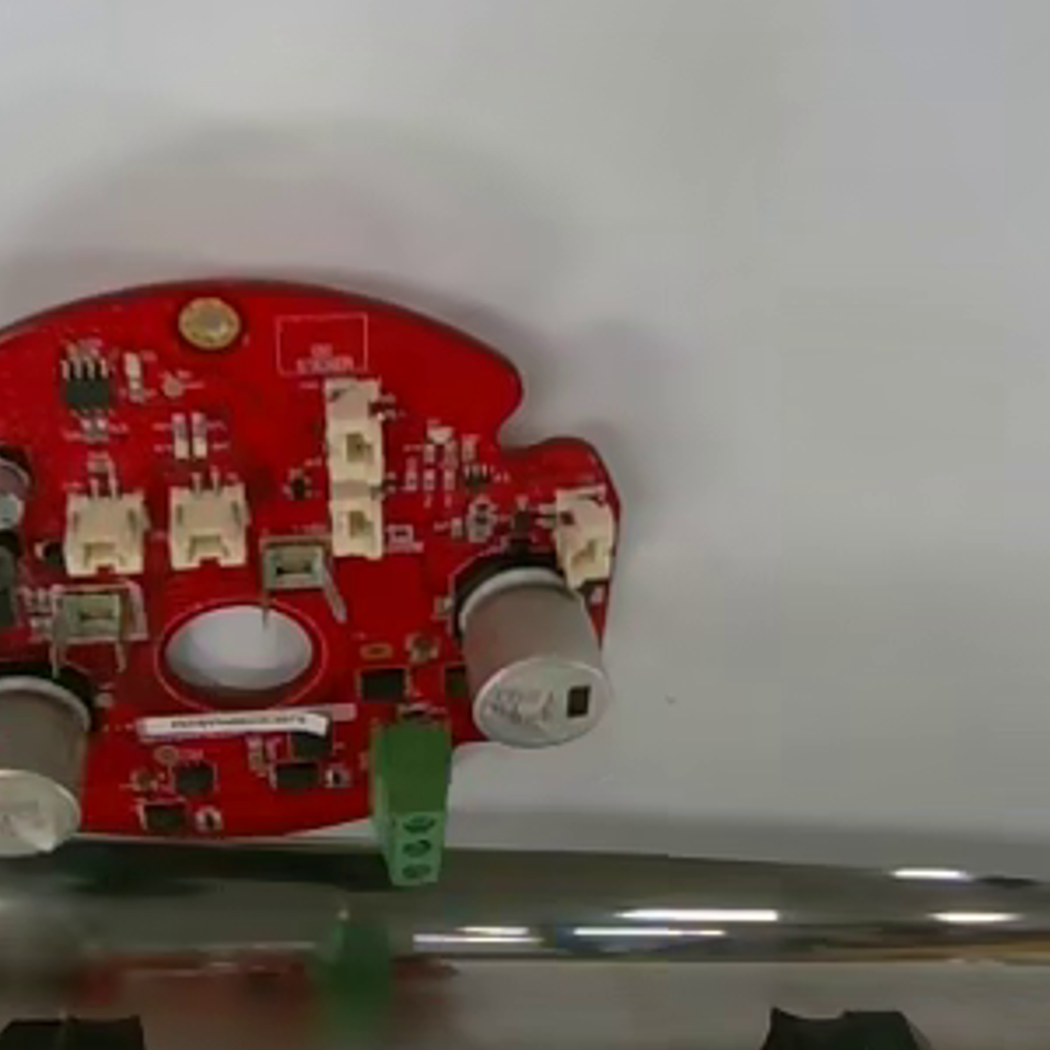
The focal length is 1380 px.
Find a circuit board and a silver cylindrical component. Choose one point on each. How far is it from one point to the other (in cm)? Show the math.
Circuit board: pixel (71, 495), depth ≈ 15.0 cm
Silver cylindrical component: pixel (12, 768), depth ≈ 15.5 cm
Difference in the image plane ≈ 3.2 cm
Depth difference = 15.5 - 15.0 = 0.5 cm
Distance = √(difference in the image plane² + depth difference²) = √(3.2² + 0.5²) = 3.2 cm
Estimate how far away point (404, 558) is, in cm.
16.3
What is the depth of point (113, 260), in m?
0.153
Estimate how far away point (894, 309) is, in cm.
17.1
